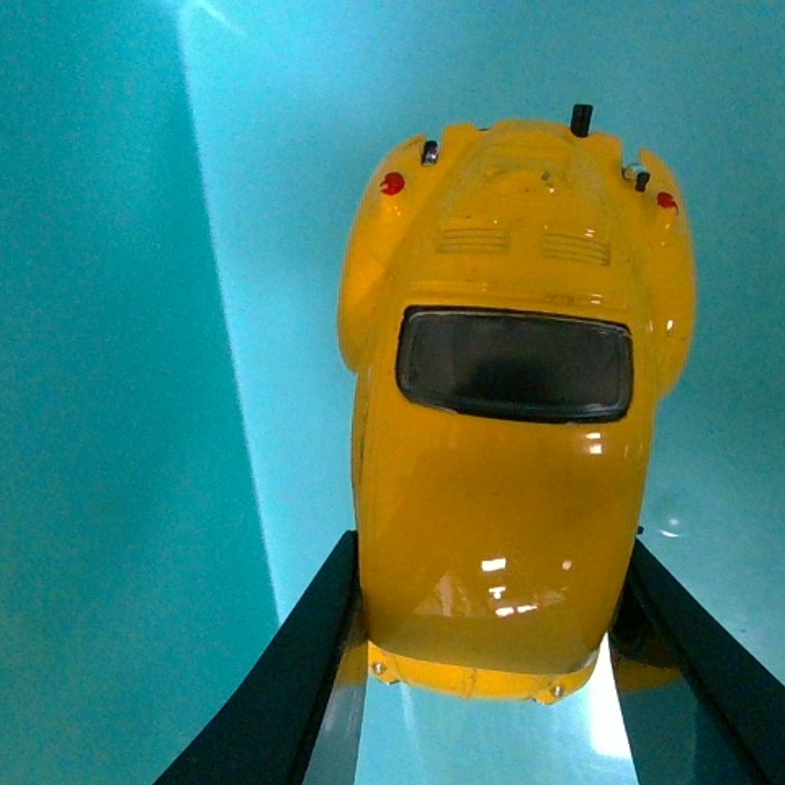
> Please check if the toy's width goes beyond 6.4 centimeters.
A: Yes B: No
B
> Need to know how long the toy is before moving on.
A: 1.9 centimeters B: 3.0 centimeters C: 7.7 centimeters D: 4.8 centimeters
C
> Please report the distance between the lens and the toy.
A: 12.2 centimeters B: 20.3 centimeters C: 7.4 centimeters D: 4.4 centimeters
C
